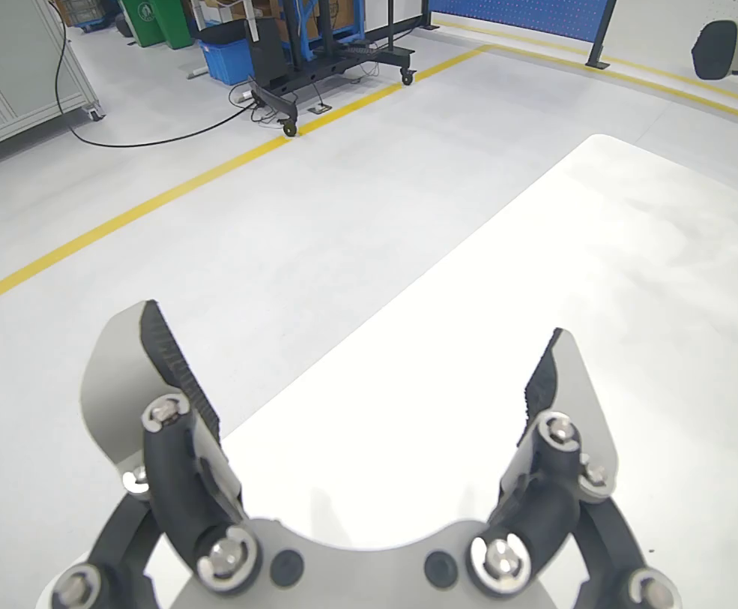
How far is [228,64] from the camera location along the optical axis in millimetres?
2434

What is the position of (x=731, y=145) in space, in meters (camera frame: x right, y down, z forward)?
(2.002, -0.883, 1.855)

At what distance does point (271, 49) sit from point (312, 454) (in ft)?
7.62

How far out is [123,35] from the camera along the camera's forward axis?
12.198ft

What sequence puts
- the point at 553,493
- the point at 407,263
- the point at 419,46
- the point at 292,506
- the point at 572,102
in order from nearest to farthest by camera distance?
the point at 553,493 < the point at 292,506 < the point at 407,263 < the point at 572,102 < the point at 419,46

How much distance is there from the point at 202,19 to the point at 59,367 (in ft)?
9.84

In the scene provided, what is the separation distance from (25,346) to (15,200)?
1.10 m

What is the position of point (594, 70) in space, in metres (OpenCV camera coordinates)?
(1.628, -1.692, 2.527)

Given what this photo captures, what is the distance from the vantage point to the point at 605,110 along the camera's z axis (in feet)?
6.88

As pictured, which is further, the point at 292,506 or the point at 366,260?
the point at 366,260

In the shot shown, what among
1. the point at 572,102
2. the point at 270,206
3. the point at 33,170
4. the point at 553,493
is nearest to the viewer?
the point at 553,493

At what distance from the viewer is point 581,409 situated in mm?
92

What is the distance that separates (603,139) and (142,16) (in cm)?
436.9

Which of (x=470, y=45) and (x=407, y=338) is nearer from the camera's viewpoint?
(x=407, y=338)

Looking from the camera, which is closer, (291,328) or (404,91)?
(291,328)

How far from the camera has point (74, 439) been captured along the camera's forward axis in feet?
2.97

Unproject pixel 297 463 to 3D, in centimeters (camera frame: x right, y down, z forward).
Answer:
(-6.1, 13.3, 29.7)

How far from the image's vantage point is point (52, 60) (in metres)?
2.03

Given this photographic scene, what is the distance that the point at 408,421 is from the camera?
323mm

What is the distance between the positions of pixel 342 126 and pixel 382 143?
313mm

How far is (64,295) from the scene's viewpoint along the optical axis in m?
1.27

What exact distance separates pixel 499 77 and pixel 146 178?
2301 mm

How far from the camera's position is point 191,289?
4.189 feet
